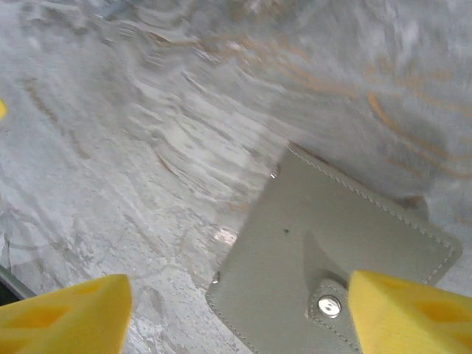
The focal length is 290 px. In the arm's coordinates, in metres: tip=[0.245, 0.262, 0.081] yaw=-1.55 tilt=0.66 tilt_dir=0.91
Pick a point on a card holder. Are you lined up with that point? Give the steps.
Card holder: pixel (332, 251)
Going straight down, the gripper lands at: (294, 247)
Gap right in the image ≈ 0.017 m
Gap up in the image ≈ 0.000 m
Image right, in the arm's axes = (cos(yaw), sin(yaw)) = (cos(-1.55), sin(-1.55)) = (0.021, -1.000)
Image up, in the arm's axes = (-sin(yaw), cos(yaw)) = (1.000, 0.021)
Move = gap right × image right + gap up × image up = 0.017 × (0.021, -1.000) + 0.000 × (1.000, 0.021) = (0.000, -0.017) m
Goal = tip + move = (0.245, 0.262) + (0.000, -0.017) = (0.245, 0.245) m
Distance to move = √(0.000² + (-0.017)²) = 0.017 m
Lined up (within 0.02 m)? 0.017 < 0.02, so yes
